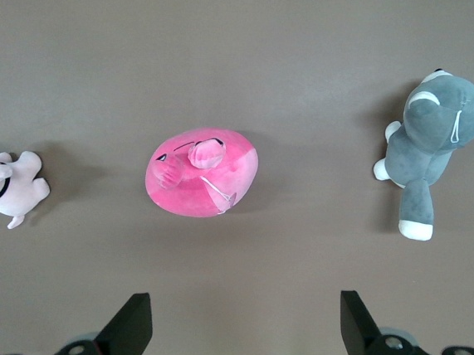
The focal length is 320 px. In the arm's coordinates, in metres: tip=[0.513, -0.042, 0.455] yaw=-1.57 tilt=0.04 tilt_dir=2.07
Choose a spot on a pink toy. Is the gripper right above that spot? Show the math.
Pink toy: pixel (202, 172)
Spot straight below the gripper: (268, 178)
Offset right in the image ≈ -0.093 m
Offset up in the image ≈ 0.031 m
Image right, in the arm's axes = (cos(yaw), sin(yaw)) = (cos(-1.57), sin(-1.57)) = (0.001, -1.000)
Image up, in the arm's axes = (-sin(yaw), cos(yaw)) = (1.000, 0.001)
Move = offset right × image right + offset up × image up = -0.093 × (0.001, -1.000) + 0.031 × (1.000, 0.001) = (0.031, 0.093) m
New position = tip + move = (0.513, -0.042) + (0.031, 0.093) = (0.544, 0.051) m
Distance to move = √(0.031² + 0.093²) = 0.098 m
Lined up (within 0.02 m)? 0.098 ≥ 0.02, so no
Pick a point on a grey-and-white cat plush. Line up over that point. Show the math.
Grey-and-white cat plush: pixel (428, 142)
Spot straight below the gripper: (268, 178)
Offset right in the image ≈ 0.246 m
Offset up in the image ≈ 0.070 m
Image right, in the arm's axes = (cos(yaw), sin(yaw)) = (cos(-1.57), sin(-1.57)) = (0.001, -1.000)
Image up, in the arm's axes = (-sin(yaw), cos(yaw)) = (1.000, 0.001)
Move = offset right × image right + offset up × image up = 0.246 × (0.001, -1.000) + 0.070 × (1.000, 0.001) = (0.070, -0.246) m
New position = tip + move = (0.513, -0.042) + (0.070, -0.246) = (0.583, -0.288) m
Distance to move = √(0.070² + (-0.246)²) = 0.256 m
Lined up to begin with (within 0.02 m)? 0.256 ≥ 0.02, so no
